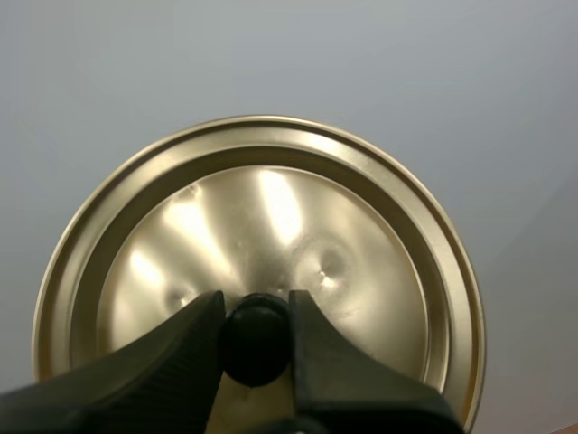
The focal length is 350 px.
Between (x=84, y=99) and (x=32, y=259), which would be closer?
(x=84, y=99)

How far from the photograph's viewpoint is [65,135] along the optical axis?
389 millimetres

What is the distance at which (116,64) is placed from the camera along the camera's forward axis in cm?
37.6

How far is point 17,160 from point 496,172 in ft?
1.842

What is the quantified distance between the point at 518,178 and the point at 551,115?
0.083m

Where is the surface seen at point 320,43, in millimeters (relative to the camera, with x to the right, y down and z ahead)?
(27, -191, 387)

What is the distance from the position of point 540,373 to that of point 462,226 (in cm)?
28.7

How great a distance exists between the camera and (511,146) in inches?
16.72

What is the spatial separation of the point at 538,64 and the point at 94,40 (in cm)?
50.1

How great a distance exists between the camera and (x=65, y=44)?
0.368m

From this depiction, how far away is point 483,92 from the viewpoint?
0.411m

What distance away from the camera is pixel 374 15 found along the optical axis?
15.14 inches

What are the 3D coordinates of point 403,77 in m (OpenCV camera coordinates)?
(0.123, -0.159, 0.400)

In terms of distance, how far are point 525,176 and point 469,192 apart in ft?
0.251

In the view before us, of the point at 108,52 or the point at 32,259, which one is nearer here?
the point at 108,52

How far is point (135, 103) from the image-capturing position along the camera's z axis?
0.387m

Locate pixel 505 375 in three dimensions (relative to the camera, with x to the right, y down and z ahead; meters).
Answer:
(0.309, 0.235, 0.513)

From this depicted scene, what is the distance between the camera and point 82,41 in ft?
1.207

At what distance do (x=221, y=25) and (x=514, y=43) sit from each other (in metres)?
0.334

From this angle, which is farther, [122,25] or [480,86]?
[480,86]

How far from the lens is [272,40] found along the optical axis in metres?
0.382
